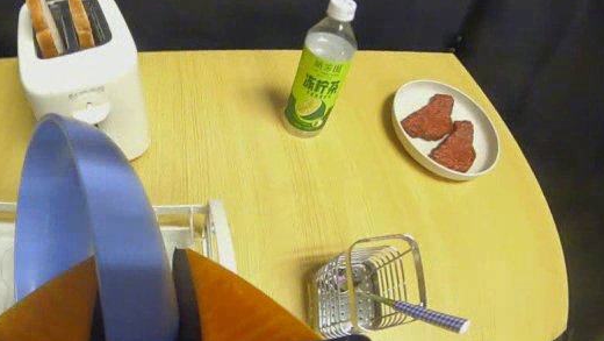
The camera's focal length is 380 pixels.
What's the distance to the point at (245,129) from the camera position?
0.494 meters.
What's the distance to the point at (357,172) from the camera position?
0.500 meters.
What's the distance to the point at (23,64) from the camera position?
0.274 meters.
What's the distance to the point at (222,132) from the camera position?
0.481 meters.
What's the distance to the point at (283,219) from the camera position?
0.433 meters.
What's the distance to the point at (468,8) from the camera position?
0.879 meters.
